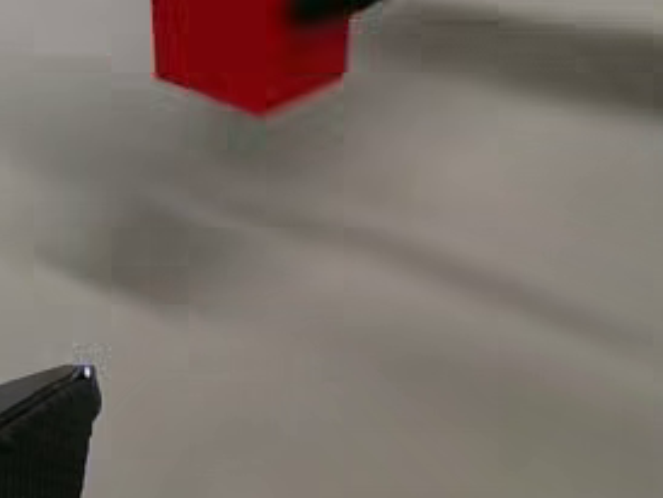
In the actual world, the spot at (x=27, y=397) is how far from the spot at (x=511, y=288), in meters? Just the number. 0.170
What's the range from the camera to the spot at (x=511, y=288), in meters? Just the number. 0.240
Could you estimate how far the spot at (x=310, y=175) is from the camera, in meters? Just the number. 0.287
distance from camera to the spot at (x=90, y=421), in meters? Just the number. 0.099
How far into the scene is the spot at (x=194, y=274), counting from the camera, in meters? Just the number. 0.249
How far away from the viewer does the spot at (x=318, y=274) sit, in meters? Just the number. 0.247
